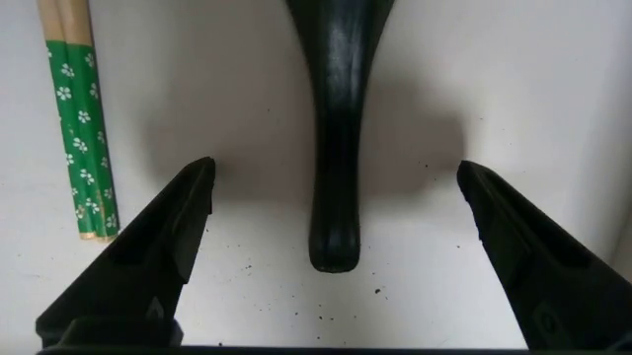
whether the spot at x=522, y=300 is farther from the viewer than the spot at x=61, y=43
No.
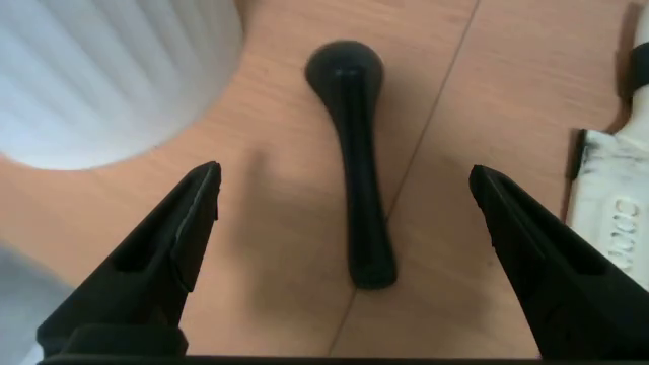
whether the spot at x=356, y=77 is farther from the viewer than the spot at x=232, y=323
Yes.
